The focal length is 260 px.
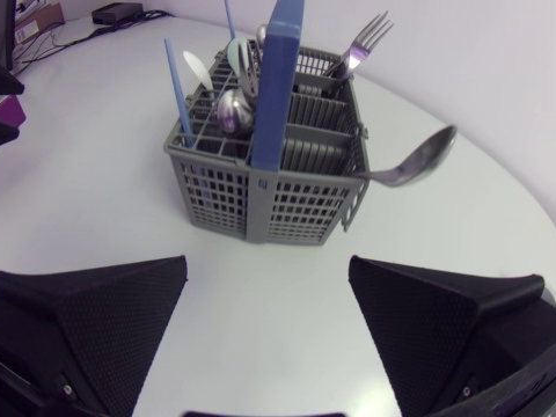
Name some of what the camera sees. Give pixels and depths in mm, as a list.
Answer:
- basket (263, 198): 198 mm

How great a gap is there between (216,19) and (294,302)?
757 millimetres

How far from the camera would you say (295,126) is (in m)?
0.217

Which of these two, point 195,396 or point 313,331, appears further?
point 313,331

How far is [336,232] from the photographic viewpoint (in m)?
0.290

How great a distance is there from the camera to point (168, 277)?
0.086m

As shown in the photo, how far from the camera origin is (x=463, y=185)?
36.4 centimetres

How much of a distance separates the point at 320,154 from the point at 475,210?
1.002 feet

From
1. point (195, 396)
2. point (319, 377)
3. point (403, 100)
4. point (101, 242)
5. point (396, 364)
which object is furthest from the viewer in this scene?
point (403, 100)

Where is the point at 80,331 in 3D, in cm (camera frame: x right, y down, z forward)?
(-4.3, 2.8, 4.1)

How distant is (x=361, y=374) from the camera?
0.207m

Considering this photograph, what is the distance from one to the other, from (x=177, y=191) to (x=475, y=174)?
0.498 m

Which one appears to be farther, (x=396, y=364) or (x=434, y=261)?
(x=434, y=261)

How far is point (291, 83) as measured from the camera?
0.401ft

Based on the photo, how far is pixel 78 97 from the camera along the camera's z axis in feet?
1.239

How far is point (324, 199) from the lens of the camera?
7.90 inches

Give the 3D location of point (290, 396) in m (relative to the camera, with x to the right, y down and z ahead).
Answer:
(0.012, 0.169, 0.191)

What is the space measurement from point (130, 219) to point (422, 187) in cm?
39.1
